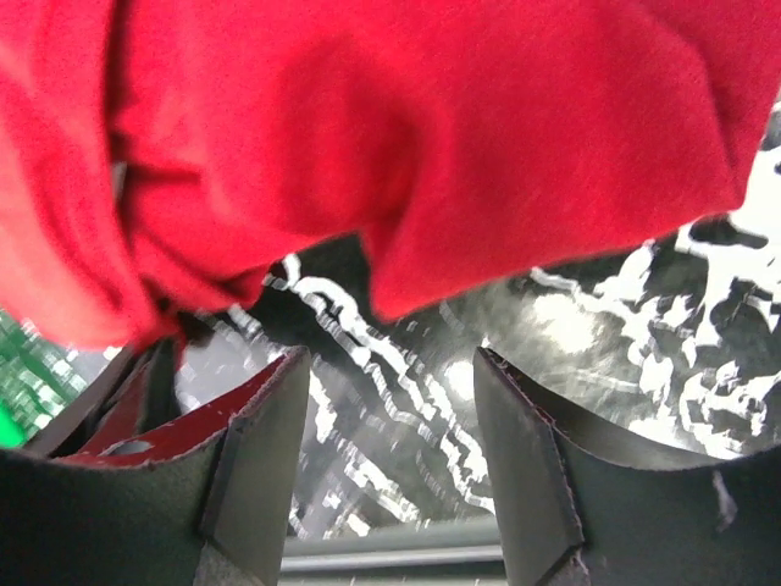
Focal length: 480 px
Distance from the fingertips to the red cloth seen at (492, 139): 75 mm.
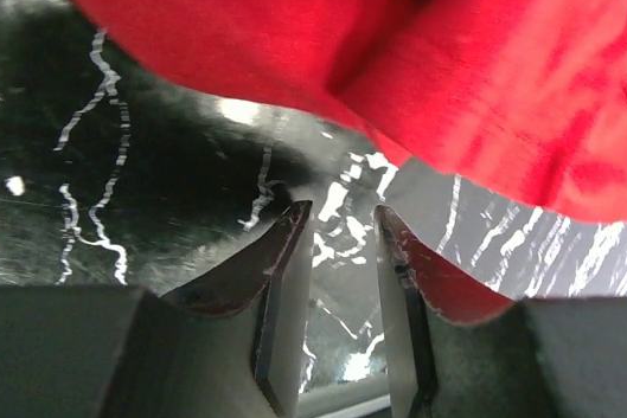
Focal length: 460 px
Distance from the fingertips to the red cloth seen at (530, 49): 76 mm.
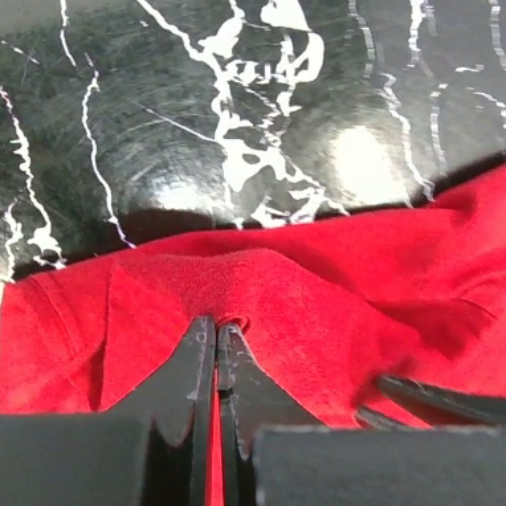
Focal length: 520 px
Distance from the fingertips to the red cloth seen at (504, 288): 187 mm.
